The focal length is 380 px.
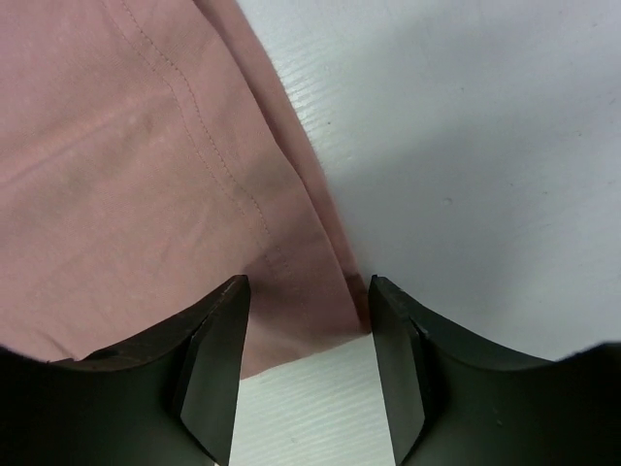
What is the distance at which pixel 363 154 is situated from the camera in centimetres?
13.5

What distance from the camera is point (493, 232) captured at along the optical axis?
139 mm

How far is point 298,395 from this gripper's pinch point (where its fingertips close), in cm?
5.6

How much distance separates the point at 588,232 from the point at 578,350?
52 mm

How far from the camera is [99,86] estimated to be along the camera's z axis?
13.6 cm

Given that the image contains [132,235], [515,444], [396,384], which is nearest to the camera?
[515,444]

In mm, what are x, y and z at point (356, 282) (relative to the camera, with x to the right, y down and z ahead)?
(19, 20, 150)

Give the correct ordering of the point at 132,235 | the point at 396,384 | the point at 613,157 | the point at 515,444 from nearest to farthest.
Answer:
the point at 515,444 → the point at 396,384 → the point at 613,157 → the point at 132,235

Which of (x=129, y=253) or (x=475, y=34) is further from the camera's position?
(x=129, y=253)

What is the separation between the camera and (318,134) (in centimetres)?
13.5

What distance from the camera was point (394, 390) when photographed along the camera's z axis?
0.11 metres

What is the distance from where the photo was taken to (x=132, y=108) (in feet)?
0.45

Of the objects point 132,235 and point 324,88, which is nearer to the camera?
point 324,88

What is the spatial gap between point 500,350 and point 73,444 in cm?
7.3

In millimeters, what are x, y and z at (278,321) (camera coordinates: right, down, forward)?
(-12, 37, 159)

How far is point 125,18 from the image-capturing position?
12.8 cm

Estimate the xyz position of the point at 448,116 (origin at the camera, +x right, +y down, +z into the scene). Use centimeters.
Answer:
(4.8, -3.9, 12.9)

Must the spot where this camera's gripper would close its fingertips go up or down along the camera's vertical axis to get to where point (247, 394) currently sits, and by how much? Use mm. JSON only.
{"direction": "down", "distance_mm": 53}

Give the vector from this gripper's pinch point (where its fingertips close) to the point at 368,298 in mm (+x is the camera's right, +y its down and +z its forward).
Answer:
(24, 6, 3)

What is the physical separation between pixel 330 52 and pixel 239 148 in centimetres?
4.5

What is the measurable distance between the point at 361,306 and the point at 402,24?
101mm

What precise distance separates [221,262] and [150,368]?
0.298ft

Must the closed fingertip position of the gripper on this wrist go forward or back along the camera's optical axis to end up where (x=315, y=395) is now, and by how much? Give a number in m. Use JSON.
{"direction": "forward", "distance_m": 0.020}

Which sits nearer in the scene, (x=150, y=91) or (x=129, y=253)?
(x=150, y=91)

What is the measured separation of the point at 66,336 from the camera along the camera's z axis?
0.17 m

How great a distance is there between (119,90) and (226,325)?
3.64 inches

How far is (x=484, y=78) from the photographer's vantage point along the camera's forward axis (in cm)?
12.4
